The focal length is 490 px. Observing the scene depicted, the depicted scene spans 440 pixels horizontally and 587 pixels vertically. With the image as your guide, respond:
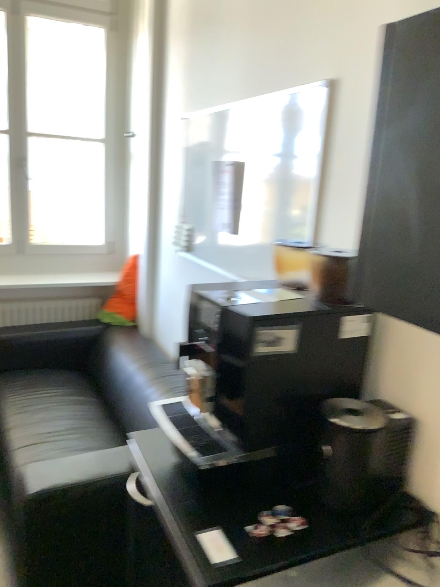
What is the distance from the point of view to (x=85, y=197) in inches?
137

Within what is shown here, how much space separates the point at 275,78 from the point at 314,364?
1029mm

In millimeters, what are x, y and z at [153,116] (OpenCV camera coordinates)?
(-372, -965, 2783)

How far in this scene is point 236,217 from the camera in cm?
190

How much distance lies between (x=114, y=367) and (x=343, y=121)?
1792 millimetres

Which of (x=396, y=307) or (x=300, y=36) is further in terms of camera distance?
(x=300, y=36)

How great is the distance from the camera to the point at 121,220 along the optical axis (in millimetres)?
3547

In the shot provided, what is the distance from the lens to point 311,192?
1.47 meters

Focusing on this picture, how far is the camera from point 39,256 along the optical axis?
3385 mm

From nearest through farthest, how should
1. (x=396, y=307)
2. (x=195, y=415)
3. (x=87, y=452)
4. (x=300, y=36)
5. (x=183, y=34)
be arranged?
(x=396, y=307), (x=195, y=415), (x=300, y=36), (x=87, y=452), (x=183, y=34)

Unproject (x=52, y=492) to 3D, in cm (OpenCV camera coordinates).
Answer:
(-53, 65, 155)

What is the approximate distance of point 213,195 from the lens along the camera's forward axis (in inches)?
81.1

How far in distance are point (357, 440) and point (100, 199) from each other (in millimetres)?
2872

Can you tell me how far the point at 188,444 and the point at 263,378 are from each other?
0.24m

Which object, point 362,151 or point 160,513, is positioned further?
point 362,151

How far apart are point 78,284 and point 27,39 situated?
1.58 meters

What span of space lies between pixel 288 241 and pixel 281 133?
13.7 inches

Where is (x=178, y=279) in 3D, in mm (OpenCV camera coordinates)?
(-205, -37, 2488)

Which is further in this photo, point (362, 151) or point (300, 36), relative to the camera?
point (300, 36)

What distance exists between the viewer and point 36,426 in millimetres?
2291

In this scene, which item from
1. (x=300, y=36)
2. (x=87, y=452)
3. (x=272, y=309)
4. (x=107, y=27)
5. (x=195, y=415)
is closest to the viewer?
(x=272, y=309)

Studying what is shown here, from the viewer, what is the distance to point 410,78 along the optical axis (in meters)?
0.70

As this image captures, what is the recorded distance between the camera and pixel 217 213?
80.0 inches
